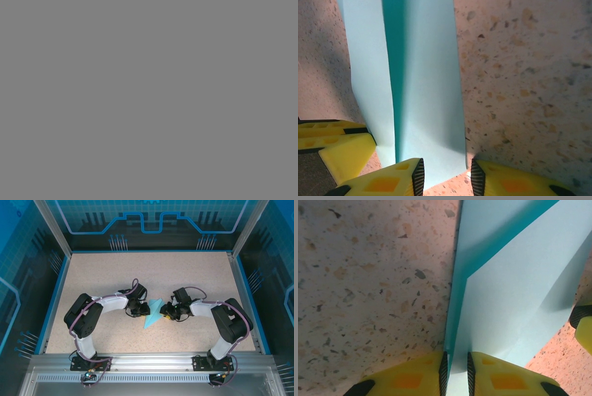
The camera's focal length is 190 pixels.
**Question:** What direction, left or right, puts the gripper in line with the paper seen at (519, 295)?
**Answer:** right

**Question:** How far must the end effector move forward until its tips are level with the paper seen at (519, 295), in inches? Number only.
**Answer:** 0.9

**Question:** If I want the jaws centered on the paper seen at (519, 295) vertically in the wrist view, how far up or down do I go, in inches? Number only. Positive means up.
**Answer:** 0.9

